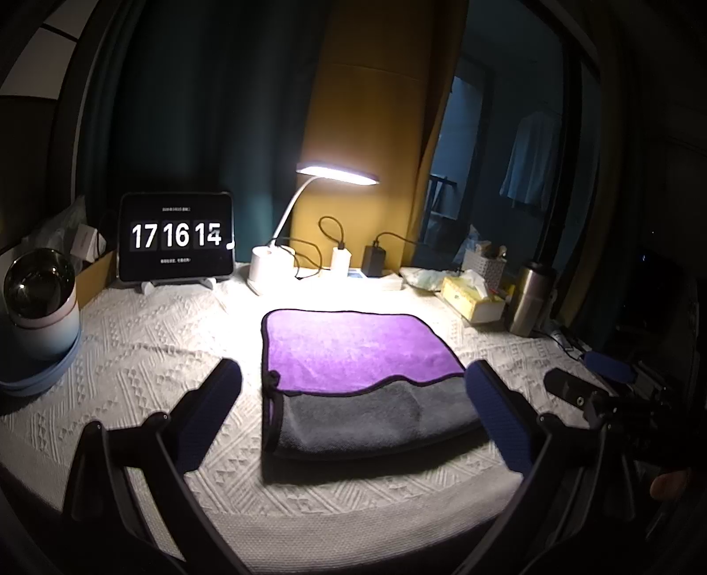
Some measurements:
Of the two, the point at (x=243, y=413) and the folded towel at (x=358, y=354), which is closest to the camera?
point at (x=243, y=413)
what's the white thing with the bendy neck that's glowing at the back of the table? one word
lamp
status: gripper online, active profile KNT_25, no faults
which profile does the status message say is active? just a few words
profile KNT_25
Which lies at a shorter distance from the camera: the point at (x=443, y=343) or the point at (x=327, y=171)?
point at (x=327, y=171)
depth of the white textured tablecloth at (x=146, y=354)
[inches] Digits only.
10.7
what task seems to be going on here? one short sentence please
a two-tone cloth is being folded on a table.
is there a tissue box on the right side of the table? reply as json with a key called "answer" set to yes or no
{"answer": "yes"}
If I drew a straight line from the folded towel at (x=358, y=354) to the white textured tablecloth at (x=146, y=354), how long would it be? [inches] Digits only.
11.9
